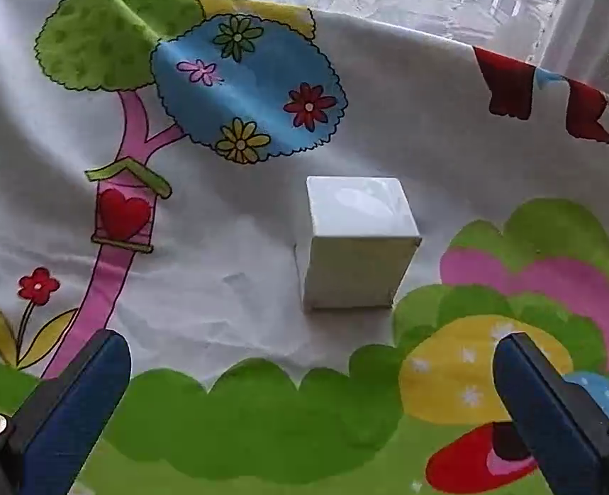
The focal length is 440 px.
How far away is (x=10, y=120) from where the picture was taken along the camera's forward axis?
0.528ft

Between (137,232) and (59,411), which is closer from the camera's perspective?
(59,411)

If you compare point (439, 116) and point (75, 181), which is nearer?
point (75, 181)

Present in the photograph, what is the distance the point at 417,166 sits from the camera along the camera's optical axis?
8.64 inches

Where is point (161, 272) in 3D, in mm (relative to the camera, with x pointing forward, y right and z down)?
(182, -61, 12)

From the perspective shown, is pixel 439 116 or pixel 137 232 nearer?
pixel 137 232

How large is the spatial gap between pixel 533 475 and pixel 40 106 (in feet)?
0.889

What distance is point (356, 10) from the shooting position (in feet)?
0.707

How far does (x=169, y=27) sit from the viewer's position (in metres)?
0.200

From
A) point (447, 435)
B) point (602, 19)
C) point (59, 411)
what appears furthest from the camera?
point (602, 19)

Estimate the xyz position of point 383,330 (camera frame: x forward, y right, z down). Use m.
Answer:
(0.180, 0.033, 0.035)

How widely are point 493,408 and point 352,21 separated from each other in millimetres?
197

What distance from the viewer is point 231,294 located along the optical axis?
0.595 feet

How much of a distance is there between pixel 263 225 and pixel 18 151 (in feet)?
0.391

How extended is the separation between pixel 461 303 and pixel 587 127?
0.139m

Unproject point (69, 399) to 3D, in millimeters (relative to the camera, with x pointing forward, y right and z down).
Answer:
(76, -48, 32)

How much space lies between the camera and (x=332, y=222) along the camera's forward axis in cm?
15.7

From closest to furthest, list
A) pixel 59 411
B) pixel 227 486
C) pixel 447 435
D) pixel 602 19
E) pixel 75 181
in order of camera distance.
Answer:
pixel 59 411, pixel 227 486, pixel 447 435, pixel 75 181, pixel 602 19

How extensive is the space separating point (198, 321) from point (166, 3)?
0.164m

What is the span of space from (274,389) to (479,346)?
0.091 m

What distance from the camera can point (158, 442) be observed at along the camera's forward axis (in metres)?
0.138

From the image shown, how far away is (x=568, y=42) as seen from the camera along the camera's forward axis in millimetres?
221

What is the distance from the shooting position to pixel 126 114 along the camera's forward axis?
193 millimetres
